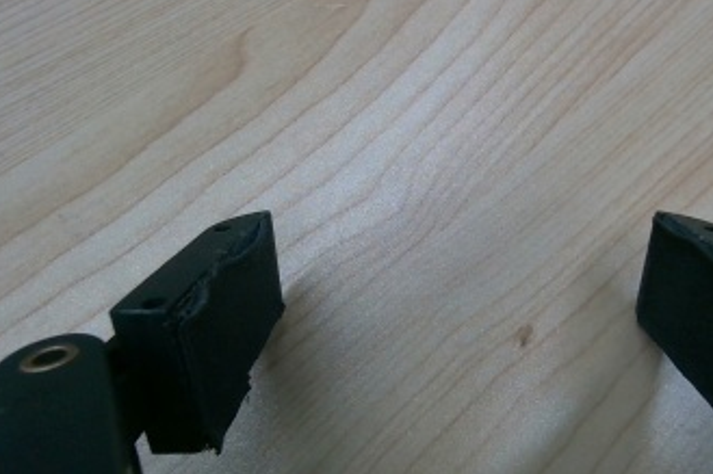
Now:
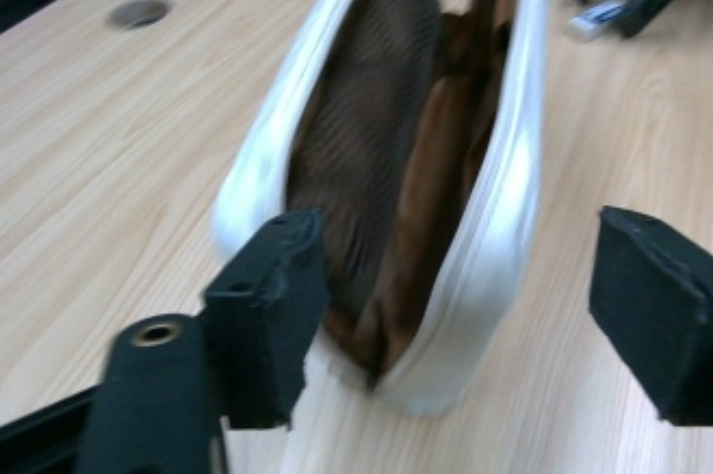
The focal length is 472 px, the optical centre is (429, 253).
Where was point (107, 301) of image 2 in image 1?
out of view
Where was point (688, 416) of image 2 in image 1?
on the gripper
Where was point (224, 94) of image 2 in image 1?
out of view
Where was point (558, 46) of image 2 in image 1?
out of view
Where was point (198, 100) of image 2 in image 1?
out of view
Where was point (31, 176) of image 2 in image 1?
out of view
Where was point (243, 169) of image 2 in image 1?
out of view
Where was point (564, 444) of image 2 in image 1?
out of view
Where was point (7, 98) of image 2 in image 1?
out of view
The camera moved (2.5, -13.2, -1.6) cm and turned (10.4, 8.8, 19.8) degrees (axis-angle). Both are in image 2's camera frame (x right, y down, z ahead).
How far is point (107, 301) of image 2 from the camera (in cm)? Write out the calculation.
Same point in image 1: out of view, so can't triangulate
Depth by eye ≈ 21.6 cm
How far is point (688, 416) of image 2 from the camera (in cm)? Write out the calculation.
Same point in image 1: it moves with the camera, so can't triangulate
Depth by eye ≈ 8.1 cm
